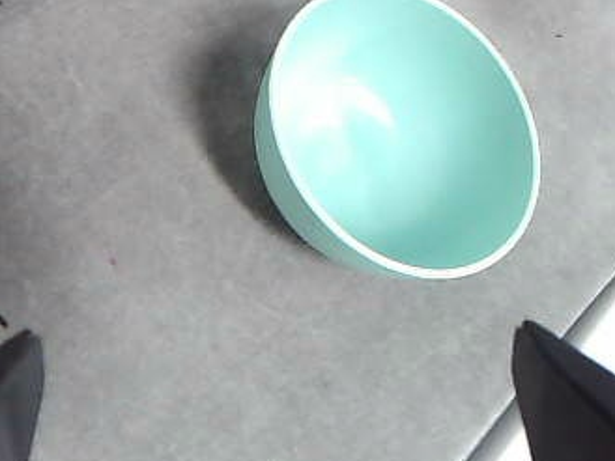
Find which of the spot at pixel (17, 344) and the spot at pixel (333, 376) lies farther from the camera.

spot at pixel (333, 376)

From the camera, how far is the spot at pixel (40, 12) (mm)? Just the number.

321

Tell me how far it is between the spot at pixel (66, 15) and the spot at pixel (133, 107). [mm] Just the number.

45

